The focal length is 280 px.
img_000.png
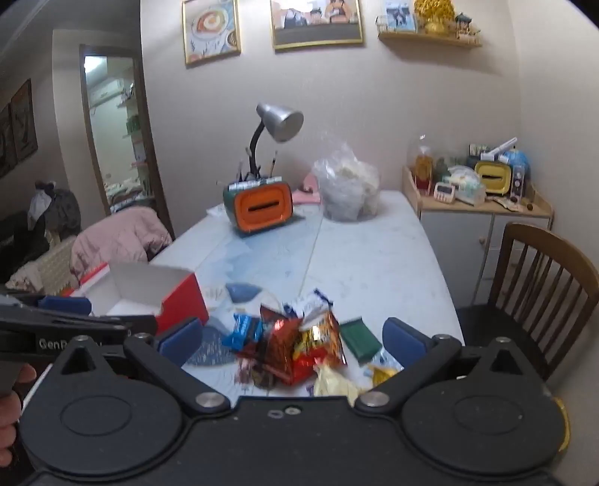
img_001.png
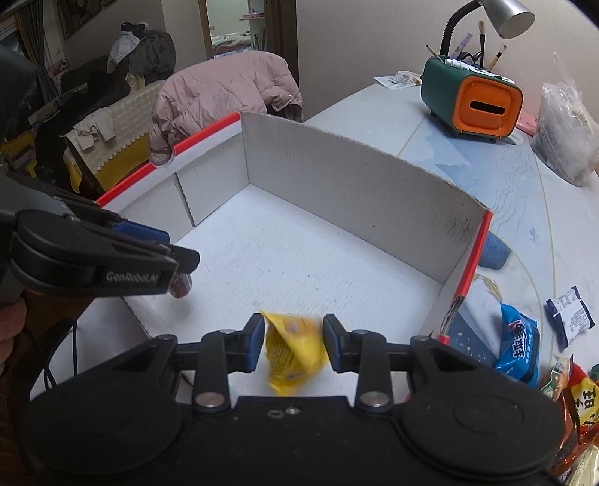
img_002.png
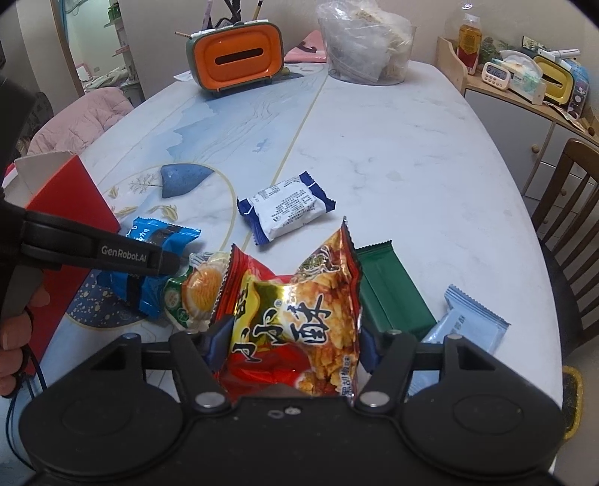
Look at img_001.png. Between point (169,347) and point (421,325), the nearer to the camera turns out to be point (169,347).
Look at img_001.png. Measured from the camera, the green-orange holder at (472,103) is 0.399 m away.
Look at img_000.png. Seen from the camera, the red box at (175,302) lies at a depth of 0.426 m.
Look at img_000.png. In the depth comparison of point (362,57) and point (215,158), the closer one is point (362,57).
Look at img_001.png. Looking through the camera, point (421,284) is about 0.263 m away.
